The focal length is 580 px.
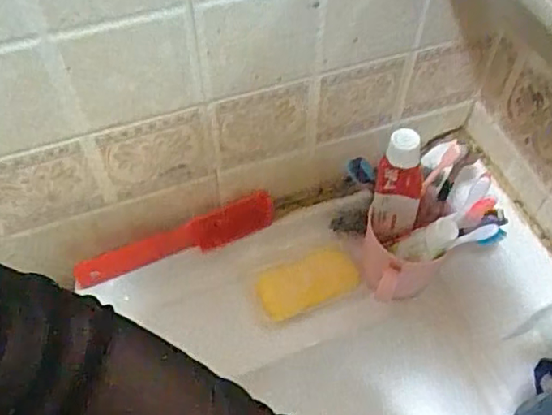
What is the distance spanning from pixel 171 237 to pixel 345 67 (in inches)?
10.02

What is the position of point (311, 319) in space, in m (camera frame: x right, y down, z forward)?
(0.038, 0.119, 0.621)

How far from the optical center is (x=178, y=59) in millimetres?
455

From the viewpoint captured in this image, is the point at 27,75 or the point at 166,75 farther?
the point at 166,75

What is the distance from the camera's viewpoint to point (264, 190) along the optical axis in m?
0.623

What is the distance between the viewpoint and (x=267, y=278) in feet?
2.053

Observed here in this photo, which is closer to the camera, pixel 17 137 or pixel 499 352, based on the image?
pixel 17 137

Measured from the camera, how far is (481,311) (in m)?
0.600

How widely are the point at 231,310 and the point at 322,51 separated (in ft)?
0.936

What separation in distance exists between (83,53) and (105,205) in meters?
0.180

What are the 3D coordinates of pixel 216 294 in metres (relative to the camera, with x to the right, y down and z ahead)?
(-0.063, 0.092, 0.622)

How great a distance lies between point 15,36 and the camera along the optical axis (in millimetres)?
391

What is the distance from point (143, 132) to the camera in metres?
0.499

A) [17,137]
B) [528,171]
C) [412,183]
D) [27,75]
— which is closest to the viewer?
[27,75]

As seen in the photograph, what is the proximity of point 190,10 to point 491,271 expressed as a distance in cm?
39.2

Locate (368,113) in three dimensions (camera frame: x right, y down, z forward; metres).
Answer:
(0.094, -0.095, 0.585)

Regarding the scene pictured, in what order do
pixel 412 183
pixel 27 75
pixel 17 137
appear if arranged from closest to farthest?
1. pixel 27 75
2. pixel 17 137
3. pixel 412 183

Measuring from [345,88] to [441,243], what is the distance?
169 mm

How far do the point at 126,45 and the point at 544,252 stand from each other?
17.16 inches

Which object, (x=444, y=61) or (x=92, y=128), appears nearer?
(x=92, y=128)

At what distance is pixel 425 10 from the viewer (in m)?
0.496

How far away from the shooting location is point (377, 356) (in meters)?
0.646

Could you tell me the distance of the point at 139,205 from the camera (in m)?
0.576
